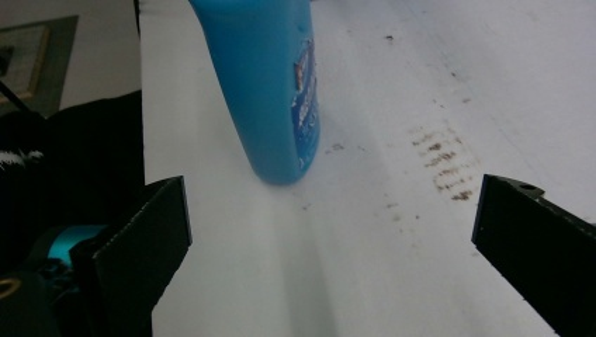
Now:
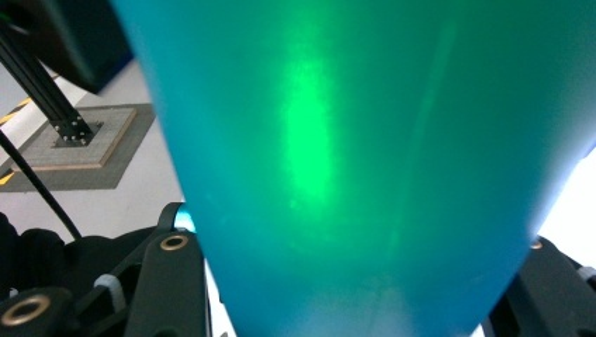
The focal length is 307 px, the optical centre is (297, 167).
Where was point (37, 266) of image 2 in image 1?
[26, 131]
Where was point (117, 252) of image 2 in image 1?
[94, 113]
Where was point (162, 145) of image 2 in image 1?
[94, 62]
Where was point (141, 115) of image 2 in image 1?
[57, 33]
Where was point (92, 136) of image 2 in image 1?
[6, 64]
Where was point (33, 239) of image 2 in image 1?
[9, 115]
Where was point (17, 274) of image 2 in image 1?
[12, 137]
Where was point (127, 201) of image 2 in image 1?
hidden
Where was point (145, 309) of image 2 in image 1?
on the gripper
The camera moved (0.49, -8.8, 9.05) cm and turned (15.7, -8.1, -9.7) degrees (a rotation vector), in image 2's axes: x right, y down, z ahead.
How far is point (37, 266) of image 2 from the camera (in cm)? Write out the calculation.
Match in image 1: (26, 131)
Lens distortion: small
Corrected for the turn = (26, 131) rotated by (-15.7, 8.1, 9.7) degrees = (99, 178)
Disparity in y = 178 - 266 = -88 px
Pixels from centre = 178 - 167 = 11 px
Depth = (focal length * move down - pixels from centre * move ahead) / disparity = (307 * (-8.8) - 11 * 9.05) / (-88) = (-2701.6 - 99.55) / (-88) = -2801.15 / (-88) = 31.8 cm
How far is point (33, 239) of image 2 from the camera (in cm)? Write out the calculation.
Match in image 1: (9, 115)
Lens distortion: small
Corrected for the turn = (9, 115) rotated by (-15.7, 8.1, 9.7) degrees = (91, 162)
Disparity in y = 162 - 239 = -77 px
Pixels from centre = 162 - 167 = -5 px
Depth = (focal length * move down - pixels from centre * move ahead) / disparity = (307 * (-8.8) - (-5) * 9.05) / (-77) = (-2701.6 - (-45.25)) / (-77) = -2656.35 / (-77) = 34.5 cm
